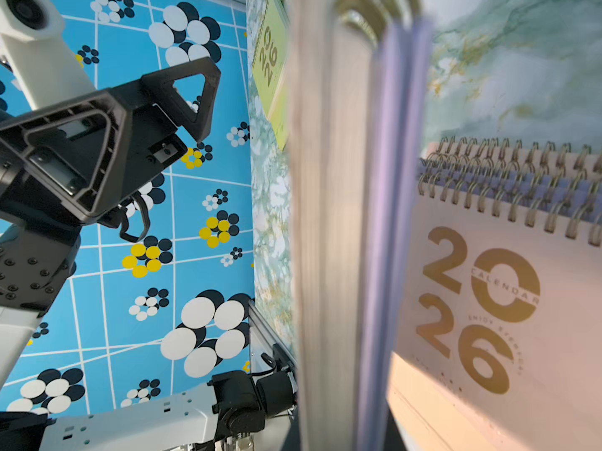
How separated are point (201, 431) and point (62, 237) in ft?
1.040

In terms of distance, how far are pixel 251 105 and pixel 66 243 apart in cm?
47.4

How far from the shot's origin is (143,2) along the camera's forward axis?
63.2 centimetres

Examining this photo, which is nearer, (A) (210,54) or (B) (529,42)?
(B) (529,42)

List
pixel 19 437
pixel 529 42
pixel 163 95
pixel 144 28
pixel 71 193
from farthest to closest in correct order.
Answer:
pixel 144 28, pixel 19 437, pixel 163 95, pixel 71 193, pixel 529 42

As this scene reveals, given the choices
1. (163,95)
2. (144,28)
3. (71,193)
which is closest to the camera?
(71,193)

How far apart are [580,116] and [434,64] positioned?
114 mm

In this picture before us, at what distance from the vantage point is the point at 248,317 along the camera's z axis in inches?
31.87

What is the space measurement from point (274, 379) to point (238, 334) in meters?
0.319

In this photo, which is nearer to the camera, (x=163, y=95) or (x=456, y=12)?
(x=456, y=12)

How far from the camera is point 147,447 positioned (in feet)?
1.343

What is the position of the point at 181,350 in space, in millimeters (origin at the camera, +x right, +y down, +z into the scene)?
(-292, 293, 752)

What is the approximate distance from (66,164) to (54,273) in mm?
143

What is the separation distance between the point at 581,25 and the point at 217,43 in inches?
28.49

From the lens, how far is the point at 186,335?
0.751m

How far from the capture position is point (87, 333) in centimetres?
66.9

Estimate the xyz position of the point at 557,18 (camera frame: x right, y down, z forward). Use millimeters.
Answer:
(150, -114, 146)

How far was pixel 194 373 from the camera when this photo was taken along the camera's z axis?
30.55 inches

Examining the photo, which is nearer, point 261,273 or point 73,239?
point 73,239

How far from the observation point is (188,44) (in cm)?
67.4

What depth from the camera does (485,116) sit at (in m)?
0.185

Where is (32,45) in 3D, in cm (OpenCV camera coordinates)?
(-18.8, -11.9, 22.2)

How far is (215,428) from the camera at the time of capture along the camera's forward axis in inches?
17.50
